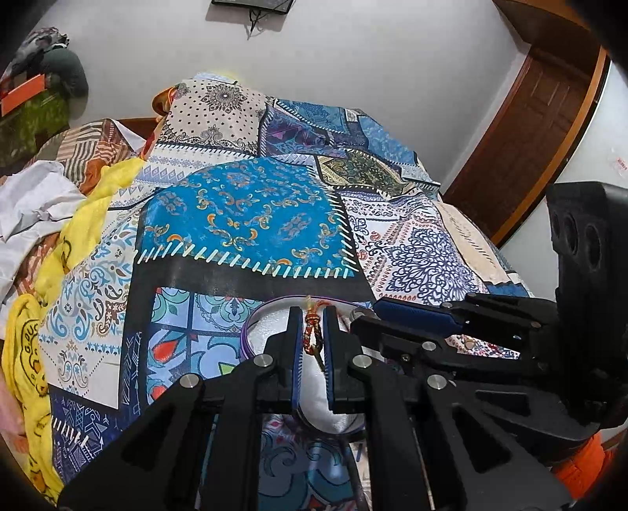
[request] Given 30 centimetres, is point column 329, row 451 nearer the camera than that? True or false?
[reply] true
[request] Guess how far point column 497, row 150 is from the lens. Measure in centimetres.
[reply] 149.1 centimetres
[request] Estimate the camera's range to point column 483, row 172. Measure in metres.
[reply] 1.651 metres
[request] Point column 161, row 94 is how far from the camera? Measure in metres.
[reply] 0.435 metres
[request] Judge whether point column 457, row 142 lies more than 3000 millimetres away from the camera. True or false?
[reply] false
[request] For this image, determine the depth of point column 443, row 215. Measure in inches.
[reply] 15.9 inches
